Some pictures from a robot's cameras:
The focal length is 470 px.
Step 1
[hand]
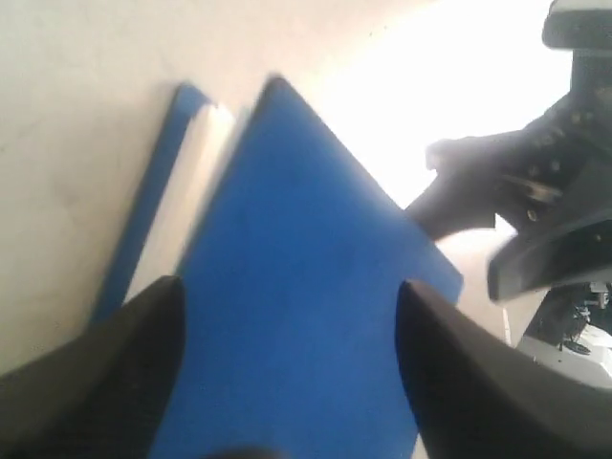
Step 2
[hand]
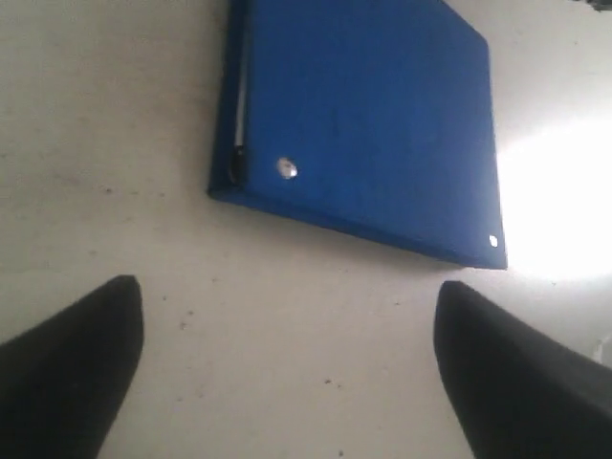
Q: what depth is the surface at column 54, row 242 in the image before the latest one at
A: 13.6 centimetres
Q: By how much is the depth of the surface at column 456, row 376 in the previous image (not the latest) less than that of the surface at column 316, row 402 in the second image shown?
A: 9.9 centimetres
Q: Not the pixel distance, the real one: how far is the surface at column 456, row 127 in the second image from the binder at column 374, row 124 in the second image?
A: 7.2 centimetres
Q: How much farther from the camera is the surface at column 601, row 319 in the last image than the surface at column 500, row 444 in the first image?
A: 36.9 centimetres
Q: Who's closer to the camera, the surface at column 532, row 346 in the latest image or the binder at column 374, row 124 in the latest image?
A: The surface at column 532, row 346 in the latest image
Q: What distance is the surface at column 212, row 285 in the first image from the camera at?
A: 13.2 centimetres
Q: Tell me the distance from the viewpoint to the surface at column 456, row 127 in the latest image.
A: 25.5 centimetres
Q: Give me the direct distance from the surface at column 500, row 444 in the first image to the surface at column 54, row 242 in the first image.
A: 12.3 centimetres
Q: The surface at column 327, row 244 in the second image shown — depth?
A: 20.4 centimetres
